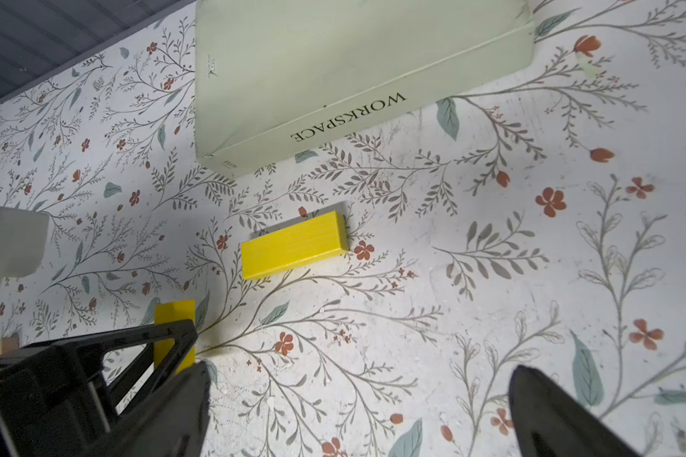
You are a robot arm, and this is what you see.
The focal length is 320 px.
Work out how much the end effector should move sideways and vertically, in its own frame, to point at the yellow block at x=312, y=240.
4.0 cm left, then 4.4 cm down
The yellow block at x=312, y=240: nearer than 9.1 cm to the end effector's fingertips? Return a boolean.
False
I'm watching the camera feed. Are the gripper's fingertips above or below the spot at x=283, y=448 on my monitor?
Above
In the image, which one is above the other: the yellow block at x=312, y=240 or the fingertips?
The yellow block at x=312, y=240
